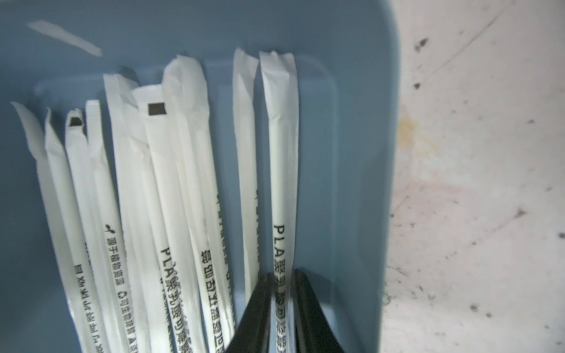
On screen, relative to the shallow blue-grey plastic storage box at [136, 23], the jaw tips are lower.
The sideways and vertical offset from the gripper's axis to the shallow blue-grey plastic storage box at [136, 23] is 5 cm to the left and 10 cm up.
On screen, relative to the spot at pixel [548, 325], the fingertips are higher.
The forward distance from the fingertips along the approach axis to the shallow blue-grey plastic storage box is 2 cm.
